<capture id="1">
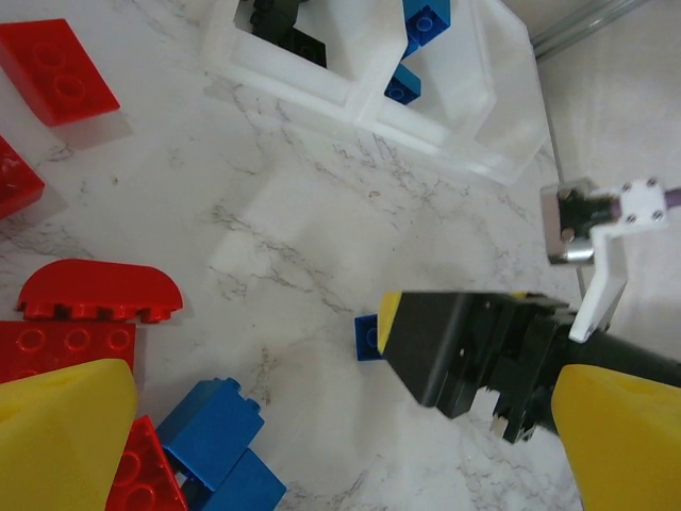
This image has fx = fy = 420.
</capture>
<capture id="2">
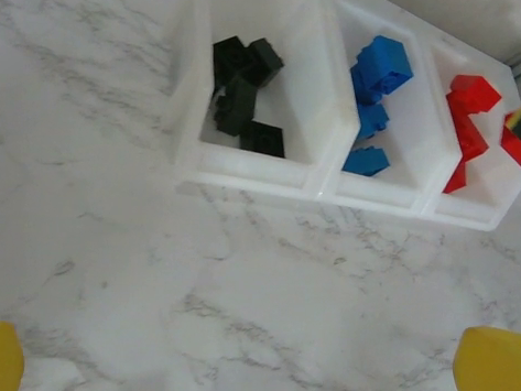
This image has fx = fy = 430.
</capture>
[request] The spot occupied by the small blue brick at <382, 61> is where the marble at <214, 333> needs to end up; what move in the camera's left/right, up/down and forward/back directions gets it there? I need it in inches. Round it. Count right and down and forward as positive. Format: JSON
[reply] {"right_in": 6, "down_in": -9, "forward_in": 4}
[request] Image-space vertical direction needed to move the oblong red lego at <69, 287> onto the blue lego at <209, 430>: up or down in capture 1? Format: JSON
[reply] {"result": "down"}
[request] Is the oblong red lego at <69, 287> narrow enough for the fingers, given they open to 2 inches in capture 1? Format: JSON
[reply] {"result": true}
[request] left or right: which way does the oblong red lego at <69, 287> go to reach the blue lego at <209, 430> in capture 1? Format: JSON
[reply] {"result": "right"}
